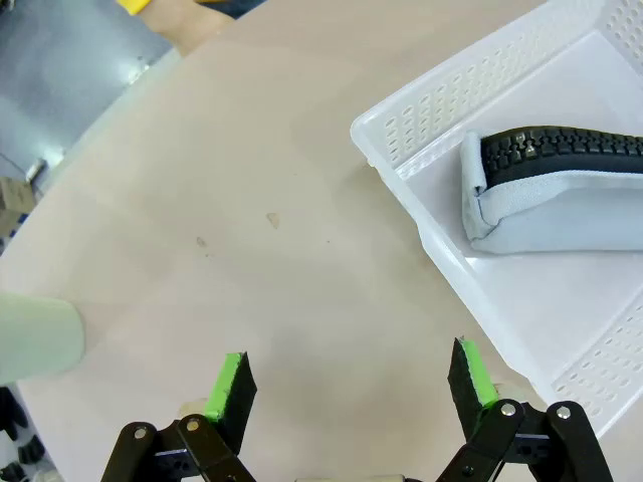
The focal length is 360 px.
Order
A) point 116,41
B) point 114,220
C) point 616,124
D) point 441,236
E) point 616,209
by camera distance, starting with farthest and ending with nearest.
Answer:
point 116,41 → point 114,220 → point 616,124 → point 616,209 → point 441,236

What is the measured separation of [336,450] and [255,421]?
6.3 centimetres

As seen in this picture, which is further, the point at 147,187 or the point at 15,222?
the point at 15,222

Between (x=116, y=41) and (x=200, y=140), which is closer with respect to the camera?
(x=200, y=140)

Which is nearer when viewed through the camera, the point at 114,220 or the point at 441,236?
the point at 441,236

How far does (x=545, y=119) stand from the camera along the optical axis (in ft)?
0.764

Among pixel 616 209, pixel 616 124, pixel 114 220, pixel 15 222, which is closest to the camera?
pixel 616 209

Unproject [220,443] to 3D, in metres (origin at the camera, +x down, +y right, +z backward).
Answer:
(0.051, -0.027, -0.083)

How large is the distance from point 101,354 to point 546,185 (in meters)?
0.368

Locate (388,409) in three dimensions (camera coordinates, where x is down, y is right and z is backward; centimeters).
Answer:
(11.2, 4.5, -23.2)

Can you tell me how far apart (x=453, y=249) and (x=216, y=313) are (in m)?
0.178

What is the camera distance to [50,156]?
60.01 inches

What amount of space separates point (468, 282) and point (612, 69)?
0.874 feet

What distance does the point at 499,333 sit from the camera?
0.157 meters

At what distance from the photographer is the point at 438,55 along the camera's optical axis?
0.256 meters

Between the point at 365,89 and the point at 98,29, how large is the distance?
2.200m

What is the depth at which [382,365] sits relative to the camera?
0.236 meters

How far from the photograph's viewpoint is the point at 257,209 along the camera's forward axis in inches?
10.52

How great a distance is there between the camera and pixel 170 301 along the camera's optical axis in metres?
0.272

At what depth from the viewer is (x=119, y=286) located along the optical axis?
0.931 ft

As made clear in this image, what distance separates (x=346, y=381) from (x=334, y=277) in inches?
2.86

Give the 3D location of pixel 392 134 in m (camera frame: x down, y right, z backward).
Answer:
(-0.065, 0.040, -0.200)

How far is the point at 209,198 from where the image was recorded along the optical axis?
0.276 m
